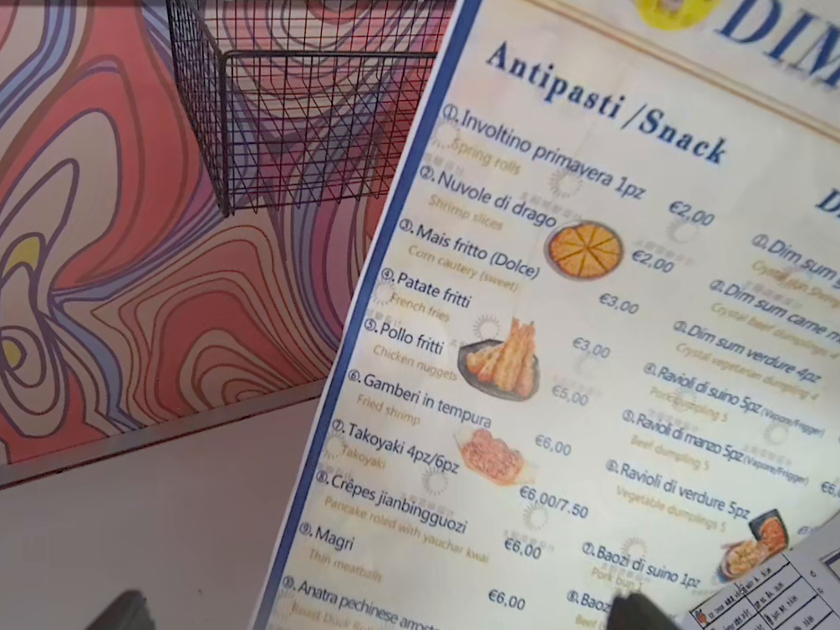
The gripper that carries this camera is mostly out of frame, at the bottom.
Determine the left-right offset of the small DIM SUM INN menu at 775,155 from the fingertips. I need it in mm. right 104 millimetres
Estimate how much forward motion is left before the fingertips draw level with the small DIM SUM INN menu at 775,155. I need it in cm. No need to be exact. approximately 8 centimetres
